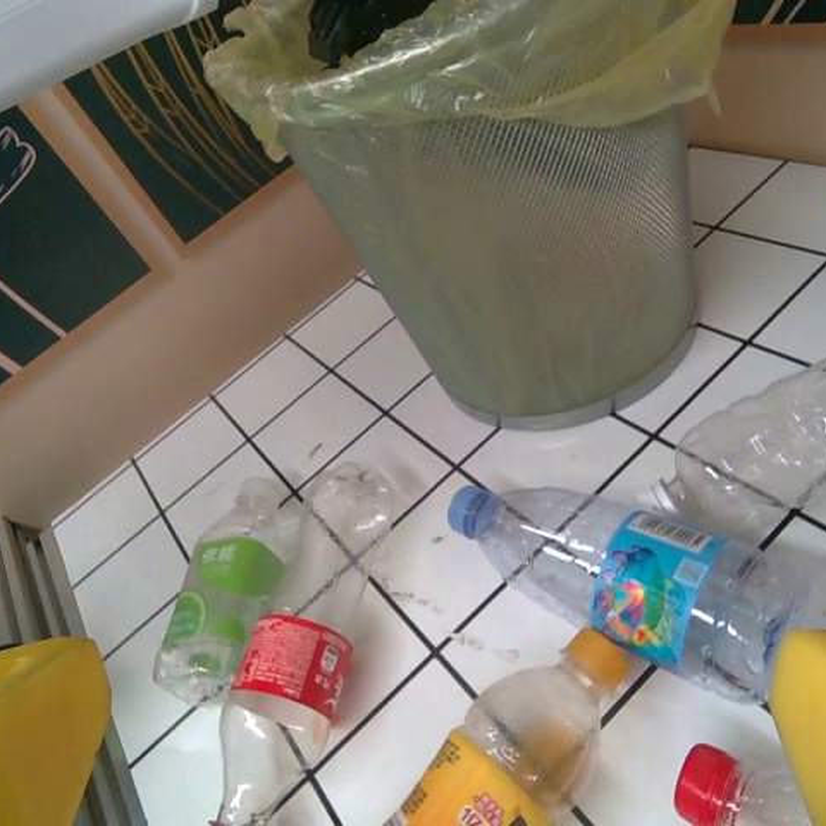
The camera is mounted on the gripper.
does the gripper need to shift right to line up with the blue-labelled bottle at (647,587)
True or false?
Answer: true
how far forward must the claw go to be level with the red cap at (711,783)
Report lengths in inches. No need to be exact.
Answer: 4 inches
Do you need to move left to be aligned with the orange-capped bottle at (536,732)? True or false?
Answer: false
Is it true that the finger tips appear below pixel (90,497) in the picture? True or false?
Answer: true
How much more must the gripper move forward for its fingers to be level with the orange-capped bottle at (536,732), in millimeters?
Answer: 145 millimeters
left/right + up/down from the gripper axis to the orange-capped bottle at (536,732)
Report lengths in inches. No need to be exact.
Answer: right 2 inches, down 8 inches
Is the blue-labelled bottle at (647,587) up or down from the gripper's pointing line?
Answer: down
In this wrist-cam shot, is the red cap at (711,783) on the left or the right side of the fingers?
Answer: right
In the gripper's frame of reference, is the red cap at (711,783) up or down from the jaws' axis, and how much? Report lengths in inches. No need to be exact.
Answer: down 7 inches
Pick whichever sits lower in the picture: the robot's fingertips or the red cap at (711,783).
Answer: the red cap at (711,783)
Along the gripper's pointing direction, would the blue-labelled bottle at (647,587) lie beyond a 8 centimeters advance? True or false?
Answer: true
